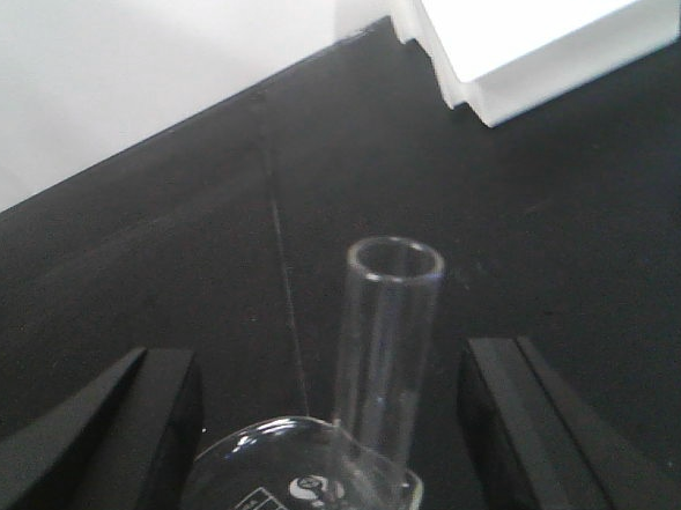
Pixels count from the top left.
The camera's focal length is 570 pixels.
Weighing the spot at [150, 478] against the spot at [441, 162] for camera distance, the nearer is the spot at [150, 478].
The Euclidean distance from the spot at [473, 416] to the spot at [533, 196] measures 25 cm.
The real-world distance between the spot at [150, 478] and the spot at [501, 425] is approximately 5 cm.
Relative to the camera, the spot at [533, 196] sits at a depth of 33 cm.
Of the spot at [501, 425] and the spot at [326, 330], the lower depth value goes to the spot at [501, 425].
